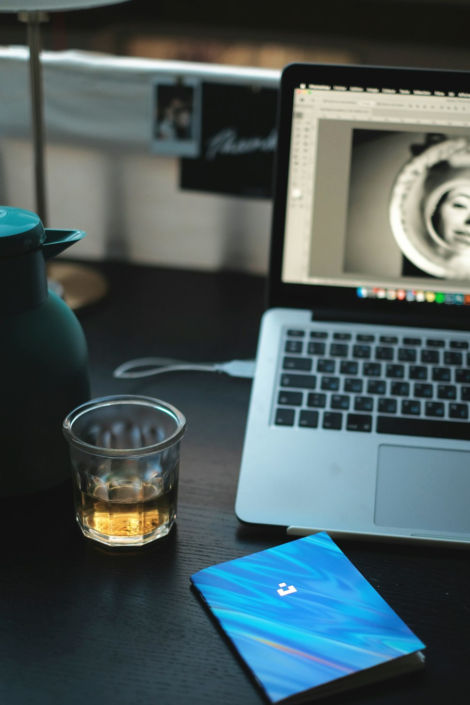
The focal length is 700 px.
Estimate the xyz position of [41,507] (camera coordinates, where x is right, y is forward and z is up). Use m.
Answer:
(-0.17, 0.60, -0.13)

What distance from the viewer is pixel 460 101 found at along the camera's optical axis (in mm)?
690

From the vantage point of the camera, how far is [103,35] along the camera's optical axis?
7.86ft

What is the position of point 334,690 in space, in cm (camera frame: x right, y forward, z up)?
(6, 43, -21)

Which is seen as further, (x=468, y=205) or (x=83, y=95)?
(x=83, y=95)

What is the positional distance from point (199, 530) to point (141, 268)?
60 centimetres

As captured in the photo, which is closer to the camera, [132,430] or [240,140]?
[132,430]

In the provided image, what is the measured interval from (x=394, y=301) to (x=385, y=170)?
138 mm

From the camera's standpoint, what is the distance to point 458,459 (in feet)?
2.05

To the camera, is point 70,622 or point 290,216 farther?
point 290,216

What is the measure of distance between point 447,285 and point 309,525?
328 mm

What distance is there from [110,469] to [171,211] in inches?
23.2

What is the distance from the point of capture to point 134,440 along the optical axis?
24.9 inches

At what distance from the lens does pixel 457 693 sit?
446 mm

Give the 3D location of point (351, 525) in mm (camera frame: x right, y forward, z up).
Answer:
(94, 569, -140)

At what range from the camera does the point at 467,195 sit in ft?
2.39

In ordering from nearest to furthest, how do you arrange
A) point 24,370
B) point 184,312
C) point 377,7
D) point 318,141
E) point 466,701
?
point 466,701, point 24,370, point 318,141, point 184,312, point 377,7

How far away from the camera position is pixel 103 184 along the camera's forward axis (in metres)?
1.07

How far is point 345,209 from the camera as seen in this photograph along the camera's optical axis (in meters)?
0.74

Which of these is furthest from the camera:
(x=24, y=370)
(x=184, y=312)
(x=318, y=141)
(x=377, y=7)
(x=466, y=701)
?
(x=377, y=7)

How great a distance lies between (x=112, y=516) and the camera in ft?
1.82

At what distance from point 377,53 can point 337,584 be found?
6.83 feet

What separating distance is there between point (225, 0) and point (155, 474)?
91.8 inches
